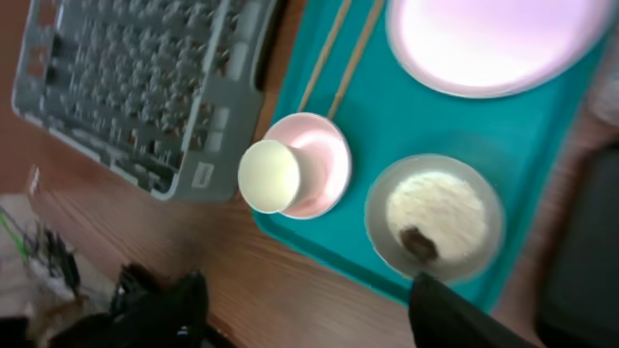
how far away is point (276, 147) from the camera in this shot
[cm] Around 32.0 cm
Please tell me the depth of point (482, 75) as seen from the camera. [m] Around 0.308 m
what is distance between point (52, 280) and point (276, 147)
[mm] Around 2789 mm
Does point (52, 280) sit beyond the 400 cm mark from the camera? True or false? False
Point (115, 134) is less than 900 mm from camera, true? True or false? True
